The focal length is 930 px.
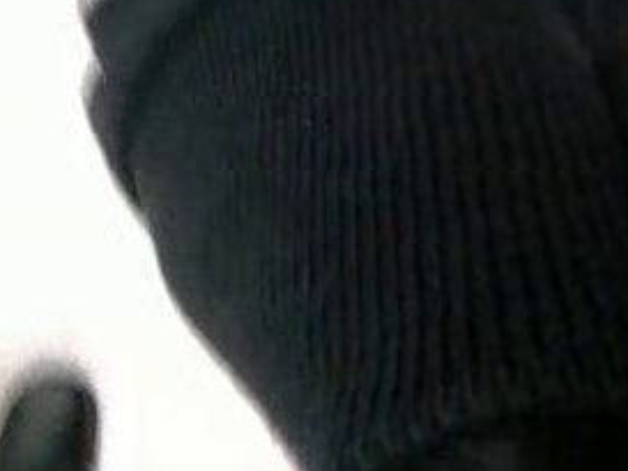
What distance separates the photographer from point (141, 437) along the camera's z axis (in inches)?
28.24

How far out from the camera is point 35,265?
74.6cm

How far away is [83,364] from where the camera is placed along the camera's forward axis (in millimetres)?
731

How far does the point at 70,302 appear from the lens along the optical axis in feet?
2.422

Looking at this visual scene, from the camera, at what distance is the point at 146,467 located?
0.714 metres

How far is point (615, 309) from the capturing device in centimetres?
5.7

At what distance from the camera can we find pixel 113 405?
723mm

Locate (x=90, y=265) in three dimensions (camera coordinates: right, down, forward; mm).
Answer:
(-163, 20, 739)

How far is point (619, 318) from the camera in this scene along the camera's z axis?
0.057 m

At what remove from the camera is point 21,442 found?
0.711 meters
